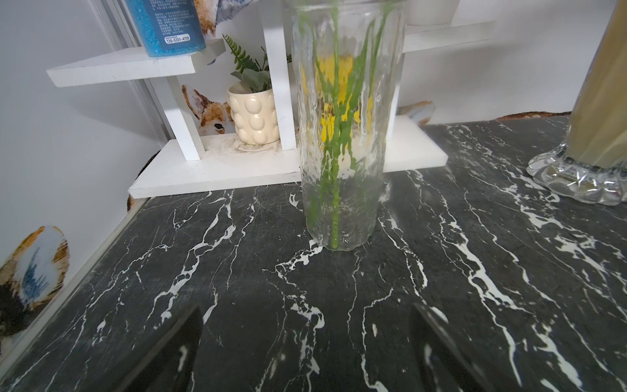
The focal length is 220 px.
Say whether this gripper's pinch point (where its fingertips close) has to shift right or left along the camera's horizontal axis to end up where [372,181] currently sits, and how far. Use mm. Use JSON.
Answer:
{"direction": "right", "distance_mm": 56}

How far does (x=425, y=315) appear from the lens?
90 mm

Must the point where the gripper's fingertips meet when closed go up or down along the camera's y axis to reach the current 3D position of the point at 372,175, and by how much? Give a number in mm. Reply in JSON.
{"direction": "up", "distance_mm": 63}

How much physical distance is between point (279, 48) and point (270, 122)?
0.355ft

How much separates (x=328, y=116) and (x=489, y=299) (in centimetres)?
19.5

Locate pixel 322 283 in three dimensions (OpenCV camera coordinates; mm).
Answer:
(14, 81, 205)

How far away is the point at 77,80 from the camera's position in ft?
0.768

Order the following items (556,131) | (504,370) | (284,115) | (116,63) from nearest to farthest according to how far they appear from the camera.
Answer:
(504,370) < (116,63) < (284,115) < (556,131)

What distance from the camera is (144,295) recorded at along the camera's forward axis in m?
0.209

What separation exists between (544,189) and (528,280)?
0.150 meters

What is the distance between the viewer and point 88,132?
312 millimetres

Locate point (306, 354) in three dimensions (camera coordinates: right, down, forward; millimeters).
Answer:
(-1, 115, 164)

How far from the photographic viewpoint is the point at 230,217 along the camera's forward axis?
0.918 ft

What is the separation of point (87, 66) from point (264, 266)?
0.886 feet

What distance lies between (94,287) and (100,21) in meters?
0.370

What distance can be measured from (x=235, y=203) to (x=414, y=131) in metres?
0.316

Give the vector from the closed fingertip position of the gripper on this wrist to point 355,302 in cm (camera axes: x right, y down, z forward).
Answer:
(4.2, 4.0, 9.4)

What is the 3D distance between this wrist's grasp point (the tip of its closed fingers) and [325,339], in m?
0.096

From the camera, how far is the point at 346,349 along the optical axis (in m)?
0.165

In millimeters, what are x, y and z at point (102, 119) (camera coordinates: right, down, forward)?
(-315, -103, 337)

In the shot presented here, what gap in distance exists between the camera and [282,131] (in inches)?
13.55

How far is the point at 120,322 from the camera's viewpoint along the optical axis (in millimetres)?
192

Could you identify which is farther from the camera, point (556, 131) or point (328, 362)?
point (556, 131)

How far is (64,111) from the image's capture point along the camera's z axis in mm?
283

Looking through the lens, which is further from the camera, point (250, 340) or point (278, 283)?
point (278, 283)

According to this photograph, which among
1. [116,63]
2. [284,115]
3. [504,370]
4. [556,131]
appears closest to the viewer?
[504,370]

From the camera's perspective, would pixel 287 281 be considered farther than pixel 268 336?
Yes
